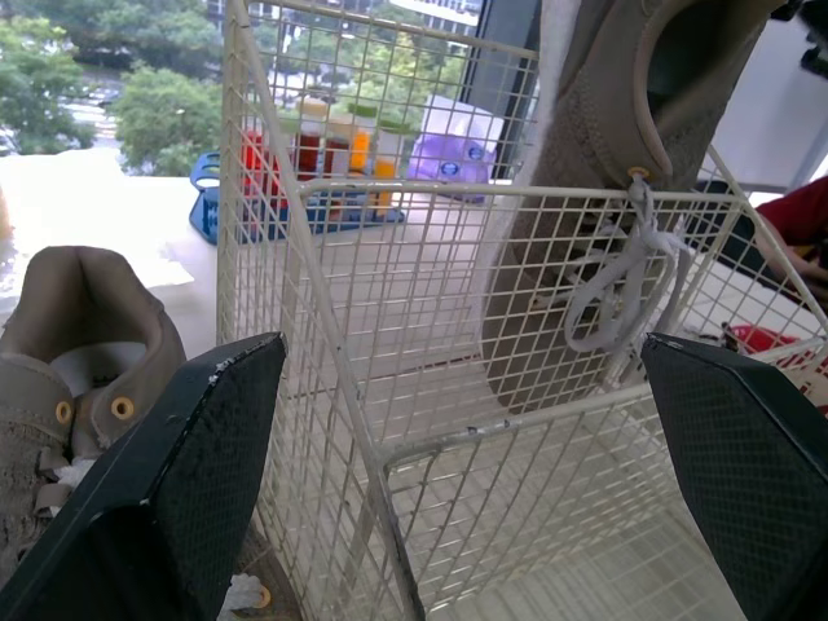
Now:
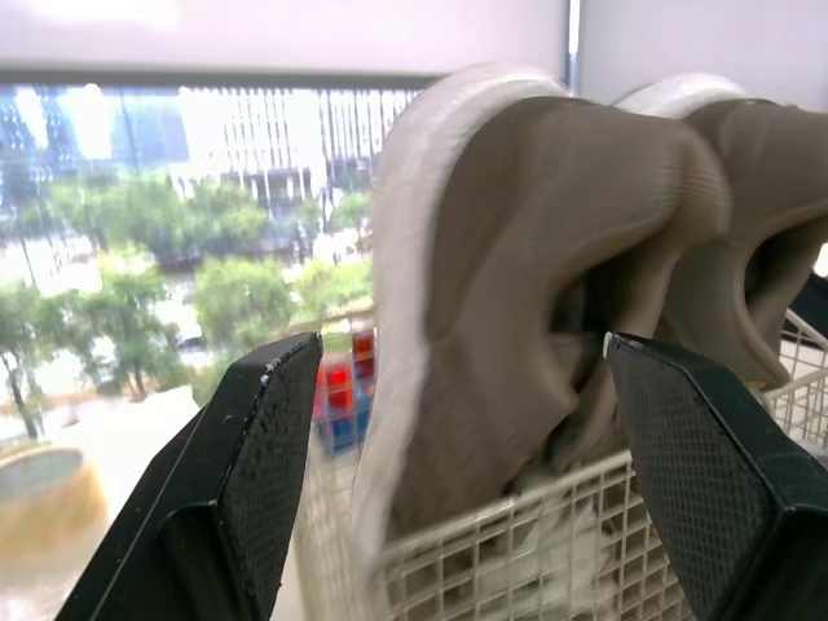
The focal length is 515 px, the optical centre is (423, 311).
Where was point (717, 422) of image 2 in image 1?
on the gripper
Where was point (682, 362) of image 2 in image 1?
on the gripper
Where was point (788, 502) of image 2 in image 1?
on the gripper
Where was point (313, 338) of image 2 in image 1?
on the gripper
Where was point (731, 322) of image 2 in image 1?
[634, 95]
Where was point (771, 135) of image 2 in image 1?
out of view
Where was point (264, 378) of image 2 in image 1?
on the gripper
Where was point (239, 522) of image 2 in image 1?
on the gripper
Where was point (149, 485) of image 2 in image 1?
on the gripper
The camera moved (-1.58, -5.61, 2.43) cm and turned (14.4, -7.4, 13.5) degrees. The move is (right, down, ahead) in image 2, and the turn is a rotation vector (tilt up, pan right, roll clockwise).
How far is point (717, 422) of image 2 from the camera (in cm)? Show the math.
In image 1: it moves with the camera, so can't triangulate
Depth by eye ≈ 6.8 cm
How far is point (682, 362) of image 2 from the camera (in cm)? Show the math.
In image 1: it moves with the camera, so can't triangulate
Depth by eye ≈ 8.0 cm
